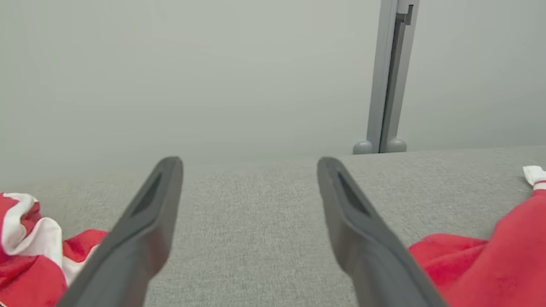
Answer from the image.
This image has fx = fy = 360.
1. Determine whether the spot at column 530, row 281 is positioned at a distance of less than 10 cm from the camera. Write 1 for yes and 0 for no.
0
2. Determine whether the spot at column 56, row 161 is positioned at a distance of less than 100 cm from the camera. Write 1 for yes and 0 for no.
1
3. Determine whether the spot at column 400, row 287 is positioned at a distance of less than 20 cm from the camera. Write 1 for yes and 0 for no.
1
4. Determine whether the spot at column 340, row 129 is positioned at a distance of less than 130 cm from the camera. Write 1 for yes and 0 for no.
1
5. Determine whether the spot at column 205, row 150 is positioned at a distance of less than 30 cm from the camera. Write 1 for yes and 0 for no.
0
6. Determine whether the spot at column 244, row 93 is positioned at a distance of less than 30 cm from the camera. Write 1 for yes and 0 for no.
0
